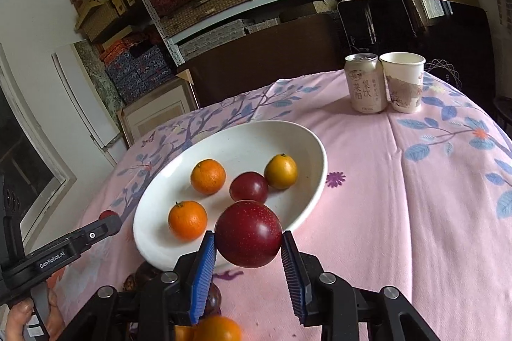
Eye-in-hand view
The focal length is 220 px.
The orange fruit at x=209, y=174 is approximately 1.7 in in width.
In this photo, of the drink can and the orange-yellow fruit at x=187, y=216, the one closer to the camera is the orange-yellow fruit.
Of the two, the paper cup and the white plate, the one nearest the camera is the paper cup.
